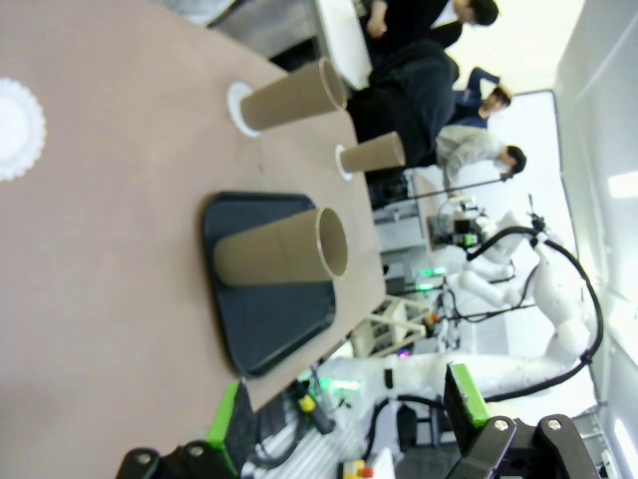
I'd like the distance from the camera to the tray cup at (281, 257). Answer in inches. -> 15.9 inches.
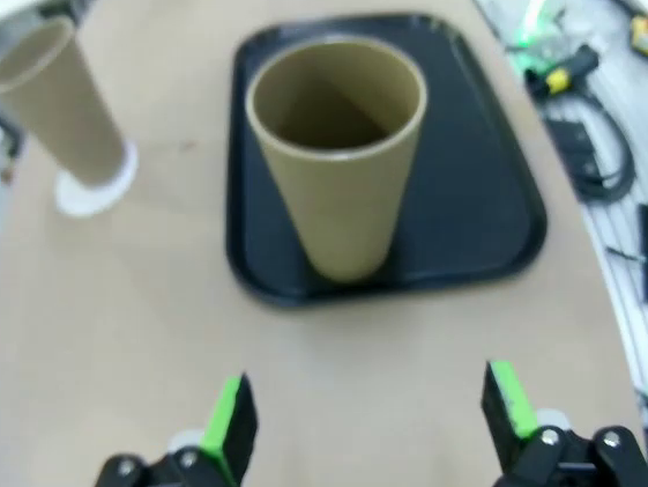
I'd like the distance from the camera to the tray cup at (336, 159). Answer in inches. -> 6.8 inches.
